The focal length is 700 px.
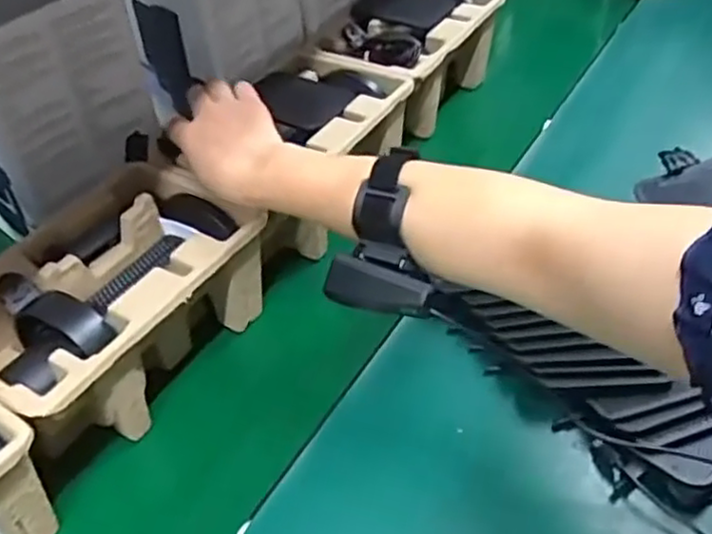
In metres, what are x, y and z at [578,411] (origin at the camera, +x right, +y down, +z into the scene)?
(0.155, 0.101, 0.493)

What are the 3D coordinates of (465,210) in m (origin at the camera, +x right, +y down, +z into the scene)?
(0.067, -0.035, 0.431)

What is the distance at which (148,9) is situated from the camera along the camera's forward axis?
670mm

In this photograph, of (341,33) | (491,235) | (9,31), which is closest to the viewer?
(491,235)

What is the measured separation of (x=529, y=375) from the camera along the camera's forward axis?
507 mm

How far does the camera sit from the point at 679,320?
0.32 meters

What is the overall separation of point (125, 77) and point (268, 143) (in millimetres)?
203

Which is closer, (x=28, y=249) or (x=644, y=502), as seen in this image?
(x=644, y=502)

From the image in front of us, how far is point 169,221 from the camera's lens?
0.55m

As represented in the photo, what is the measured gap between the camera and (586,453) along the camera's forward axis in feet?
1.59

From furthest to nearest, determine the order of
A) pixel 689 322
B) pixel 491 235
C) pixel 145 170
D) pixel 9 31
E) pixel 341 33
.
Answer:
pixel 341 33 → pixel 145 170 → pixel 9 31 → pixel 491 235 → pixel 689 322

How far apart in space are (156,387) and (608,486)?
34.1cm

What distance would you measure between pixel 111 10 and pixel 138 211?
18.0 centimetres

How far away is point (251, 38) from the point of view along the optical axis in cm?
68.1

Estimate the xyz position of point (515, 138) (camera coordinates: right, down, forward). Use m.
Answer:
(0.344, -0.278, 1.526)

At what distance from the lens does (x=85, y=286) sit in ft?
1.70

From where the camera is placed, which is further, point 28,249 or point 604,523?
point 28,249

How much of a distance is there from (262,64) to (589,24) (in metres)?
1.02

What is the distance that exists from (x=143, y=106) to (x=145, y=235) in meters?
0.16

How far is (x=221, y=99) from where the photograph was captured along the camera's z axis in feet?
1.79

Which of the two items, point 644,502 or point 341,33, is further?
point 341,33

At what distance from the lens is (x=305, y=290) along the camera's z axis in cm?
62.9

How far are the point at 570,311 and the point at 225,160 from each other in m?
0.26
